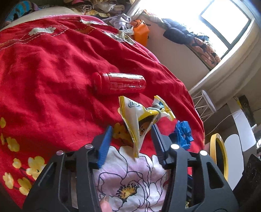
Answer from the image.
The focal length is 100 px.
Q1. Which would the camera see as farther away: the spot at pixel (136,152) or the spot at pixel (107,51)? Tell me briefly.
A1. That's the spot at pixel (107,51).

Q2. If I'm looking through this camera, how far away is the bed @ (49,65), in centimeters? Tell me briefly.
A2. Roughly 10.7 centimeters.

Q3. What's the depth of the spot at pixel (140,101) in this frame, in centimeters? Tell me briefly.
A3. Close to 18.0 centimeters.

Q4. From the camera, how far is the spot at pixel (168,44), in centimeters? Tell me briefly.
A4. Somewhere near 121.6 centimeters.

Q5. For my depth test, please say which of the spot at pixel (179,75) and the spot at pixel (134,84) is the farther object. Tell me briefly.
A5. I think the spot at pixel (179,75).

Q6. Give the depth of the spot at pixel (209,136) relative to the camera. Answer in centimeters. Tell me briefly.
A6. Approximately 95.4 centimeters.

